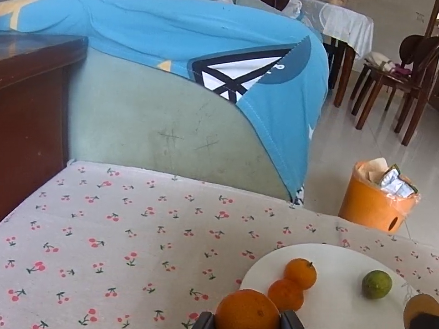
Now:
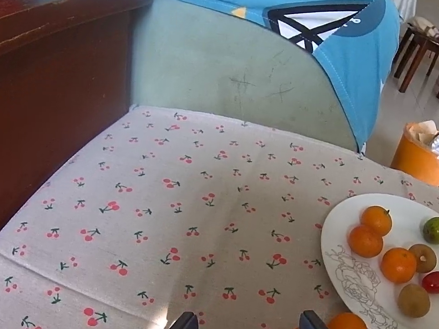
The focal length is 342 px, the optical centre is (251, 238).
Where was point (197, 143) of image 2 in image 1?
[126, 199]
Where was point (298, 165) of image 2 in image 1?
[225, 218]
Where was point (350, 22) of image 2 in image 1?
[274, 68]
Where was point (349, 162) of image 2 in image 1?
[280, 212]
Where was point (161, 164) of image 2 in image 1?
[89, 223]
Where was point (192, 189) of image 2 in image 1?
[115, 248]
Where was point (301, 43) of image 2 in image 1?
[225, 94]
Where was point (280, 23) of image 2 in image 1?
[204, 74]
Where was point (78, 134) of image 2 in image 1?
[13, 192]
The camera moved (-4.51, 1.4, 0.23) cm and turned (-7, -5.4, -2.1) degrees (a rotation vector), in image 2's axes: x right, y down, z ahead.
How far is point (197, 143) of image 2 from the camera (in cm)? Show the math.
Same point in image 1: (126, 199)
Lens distortion: too large to triangulate
Depth by eye ≈ 38.0 cm
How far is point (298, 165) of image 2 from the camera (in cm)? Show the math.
Same point in image 1: (225, 218)
Lens distortion: small
Without the rotation = (225, 218) rotated by (7, 5.4, 2.1) degrees = (259, 175)
Shift in x = 259 - 298 = -39 px
Pixels from centre = 259 - 251 = 8 px
Depth = (focal length · move right - pixels from centre · move ahead) / shift = (342 · (-4.51) - 8 · 0.23) / (-39) = (-1542.42 - 1.84) / (-39) = -1544.26 / (-39) = 39.6 cm
